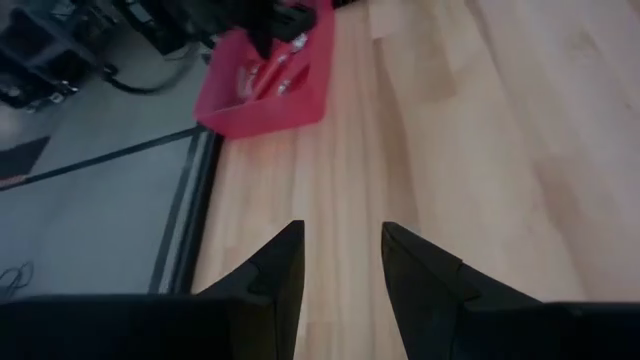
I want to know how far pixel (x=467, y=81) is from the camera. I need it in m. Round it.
0.38 metres
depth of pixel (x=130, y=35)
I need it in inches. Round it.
131 inches
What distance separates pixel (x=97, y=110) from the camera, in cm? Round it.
277 centimetres
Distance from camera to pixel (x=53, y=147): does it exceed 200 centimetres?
yep
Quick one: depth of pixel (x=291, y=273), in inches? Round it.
3 inches
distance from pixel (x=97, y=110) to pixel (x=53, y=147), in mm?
480 millimetres
